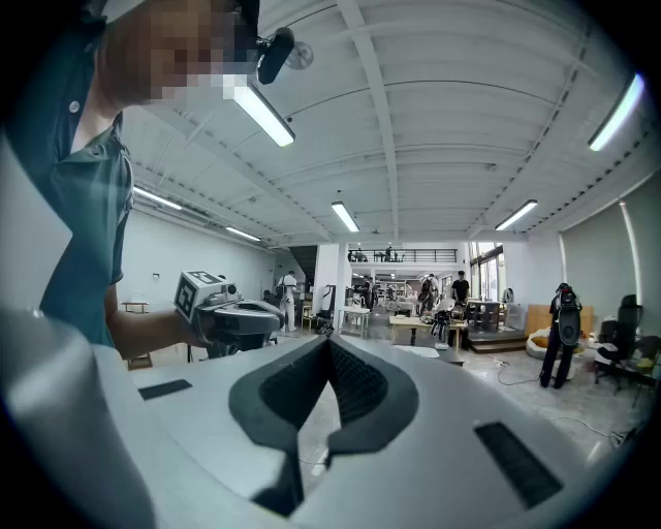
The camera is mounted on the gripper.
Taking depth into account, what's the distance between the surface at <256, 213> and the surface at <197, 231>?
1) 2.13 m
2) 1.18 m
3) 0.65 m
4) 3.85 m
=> 1) 2.13 m
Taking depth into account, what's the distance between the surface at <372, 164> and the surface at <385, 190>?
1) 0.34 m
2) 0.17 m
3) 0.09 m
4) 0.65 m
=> 4) 0.65 m
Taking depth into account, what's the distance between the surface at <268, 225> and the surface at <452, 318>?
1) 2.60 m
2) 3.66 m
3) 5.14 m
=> 3) 5.14 m
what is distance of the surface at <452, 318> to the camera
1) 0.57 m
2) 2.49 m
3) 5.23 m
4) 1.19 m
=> 2) 2.49 m
